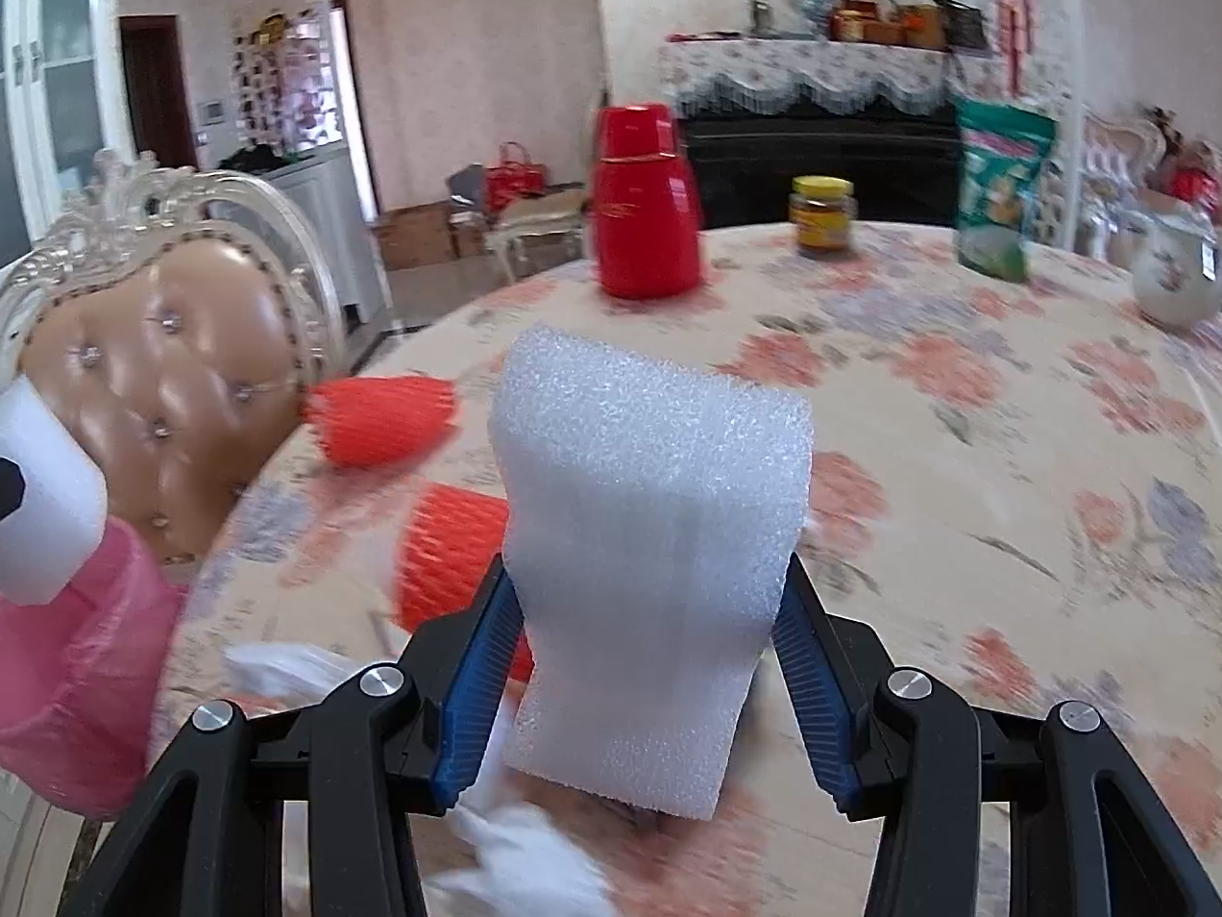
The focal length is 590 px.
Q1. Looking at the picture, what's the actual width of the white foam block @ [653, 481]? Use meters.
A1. ~0.049 meters.

